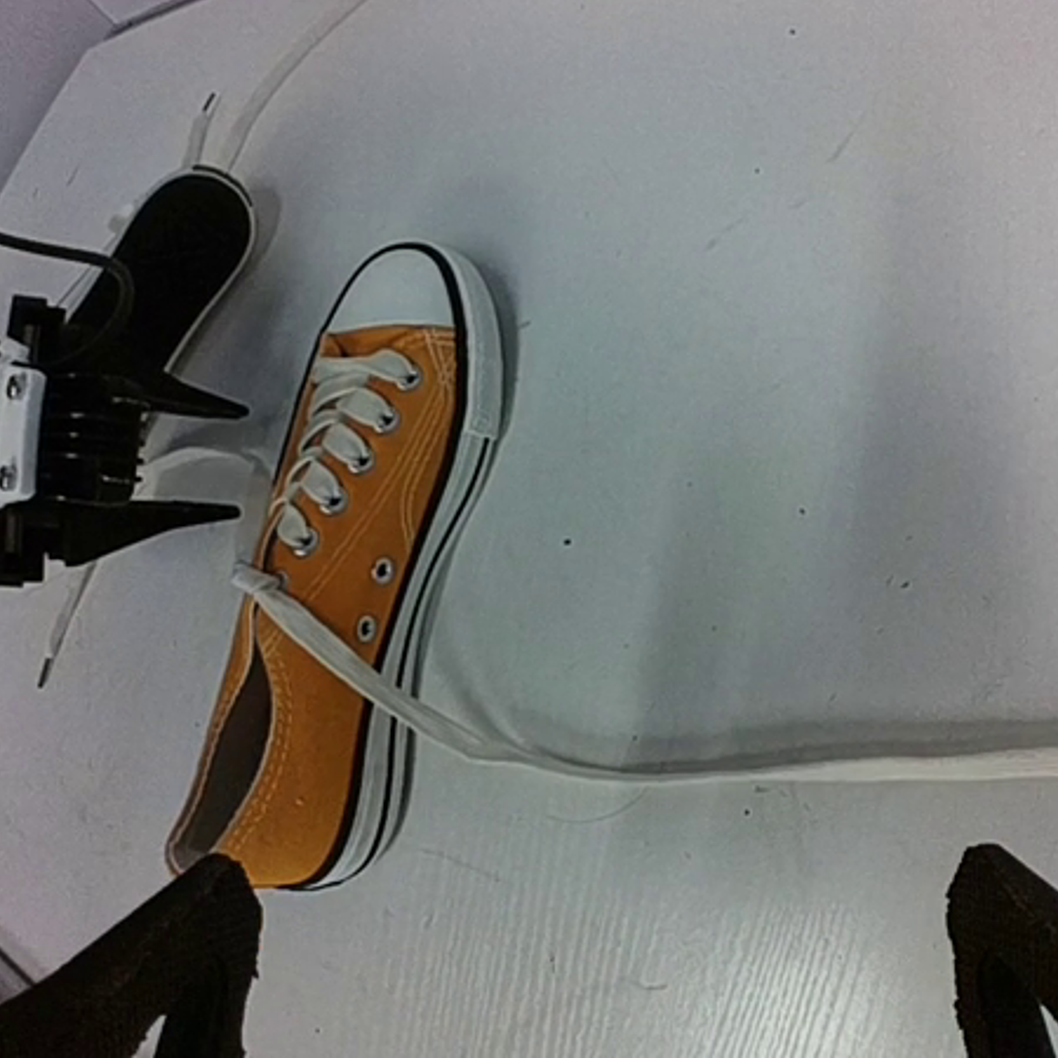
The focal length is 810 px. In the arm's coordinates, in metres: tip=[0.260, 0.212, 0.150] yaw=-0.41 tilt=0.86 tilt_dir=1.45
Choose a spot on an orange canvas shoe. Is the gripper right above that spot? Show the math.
Orange canvas shoe: pixel (299, 786)
Going straight down, the gripper lands at: (770, 827)
Gap right in the picture ≈ -0.134 m
Gap up in the picture ≈ 0.012 m
Picture right, in the arm's axes = (cos(yaw), sin(yaw)) = (cos(-0.41), sin(-0.41)) = (0.917, -0.399)
Picture up, in the arm's axes = (-sin(yaw), cos(yaw)) = (0.399, 0.917)
Move = gap right × picture right + gap up × picture up = -0.134 × (0.917, -0.399) + 0.012 × (0.399, 0.917) = (-0.118, 0.064) m
New position = tip + move = (0.260, 0.212) + (-0.118, 0.064) = (0.142, 0.276) m
Length of the move = √((-0.118)² + 0.064²) = 0.134 m
Lined up (within 0.02 m)? 0.134 ≥ 0.02, so no
